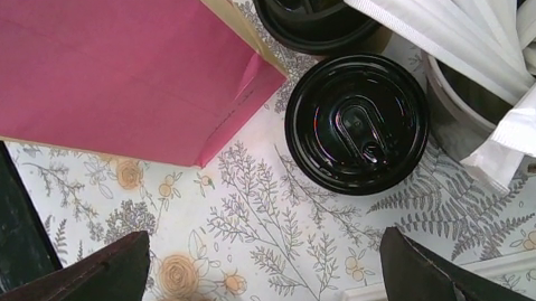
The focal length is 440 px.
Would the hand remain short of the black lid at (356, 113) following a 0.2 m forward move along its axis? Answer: no
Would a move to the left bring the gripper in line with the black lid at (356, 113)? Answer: no
